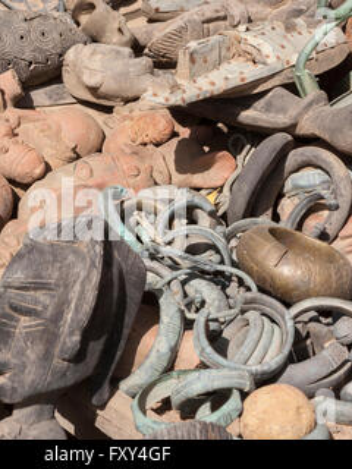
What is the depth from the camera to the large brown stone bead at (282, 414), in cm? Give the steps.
Opposite edges: (239, 417), (315, 417)
True span across the line of sight ≈ 27.4 cm
Span in the image = 315 - 239 = 76 px
Focal length ≈ 810 px
Depth = focal length × true span / span in the image = 810 × 27.4 / 76 = 292.0 cm
